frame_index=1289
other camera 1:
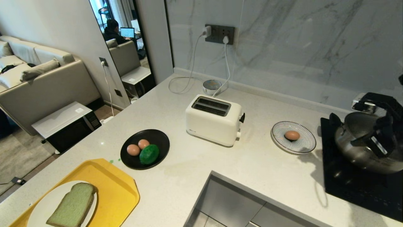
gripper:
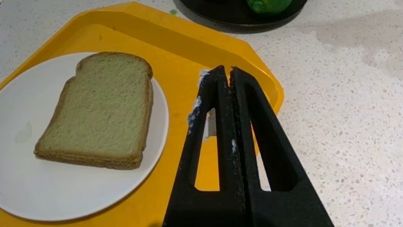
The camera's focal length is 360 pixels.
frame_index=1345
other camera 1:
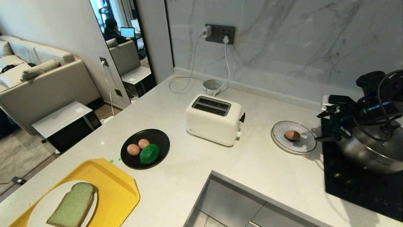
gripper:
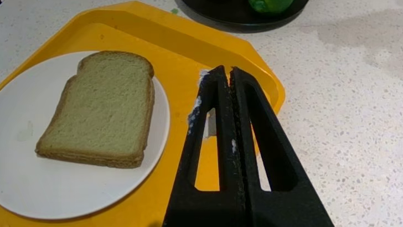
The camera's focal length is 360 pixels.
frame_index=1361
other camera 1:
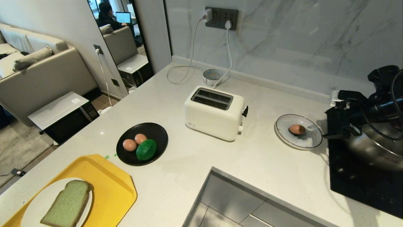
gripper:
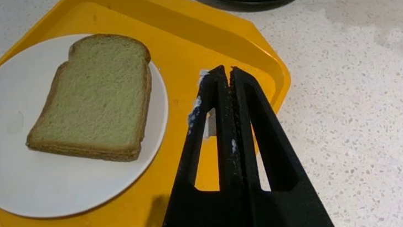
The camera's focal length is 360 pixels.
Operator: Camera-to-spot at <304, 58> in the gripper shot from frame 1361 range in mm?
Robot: 420 millimeters or so.
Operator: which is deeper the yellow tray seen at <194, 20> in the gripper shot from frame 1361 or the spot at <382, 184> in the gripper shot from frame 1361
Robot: the yellow tray seen at <194, 20> in the gripper shot from frame 1361
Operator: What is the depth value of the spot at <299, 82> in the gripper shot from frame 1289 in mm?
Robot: I'd say 443 millimeters.
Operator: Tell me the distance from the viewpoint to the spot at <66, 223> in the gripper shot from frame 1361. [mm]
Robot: Depth: 325 millimeters.
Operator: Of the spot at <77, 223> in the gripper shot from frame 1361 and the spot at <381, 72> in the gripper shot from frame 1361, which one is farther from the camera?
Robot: The spot at <381, 72> in the gripper shot from frame 1361.
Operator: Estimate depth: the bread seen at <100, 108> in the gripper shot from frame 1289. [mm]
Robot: I'd say 385 millimeters.
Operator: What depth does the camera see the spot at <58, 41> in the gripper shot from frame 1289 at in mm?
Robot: Depth: 461 millimeters.
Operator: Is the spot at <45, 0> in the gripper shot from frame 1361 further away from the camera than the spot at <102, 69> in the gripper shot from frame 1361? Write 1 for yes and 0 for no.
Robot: 1
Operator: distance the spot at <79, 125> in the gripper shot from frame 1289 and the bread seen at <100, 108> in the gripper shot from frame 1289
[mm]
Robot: Straight line: 28 millimeters.
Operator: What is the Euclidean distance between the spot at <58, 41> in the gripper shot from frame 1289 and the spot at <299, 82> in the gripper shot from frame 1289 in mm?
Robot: ~313 millimeters
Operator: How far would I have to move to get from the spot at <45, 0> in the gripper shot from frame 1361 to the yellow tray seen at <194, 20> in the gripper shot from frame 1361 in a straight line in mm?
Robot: My estimate is 211 millimeters.
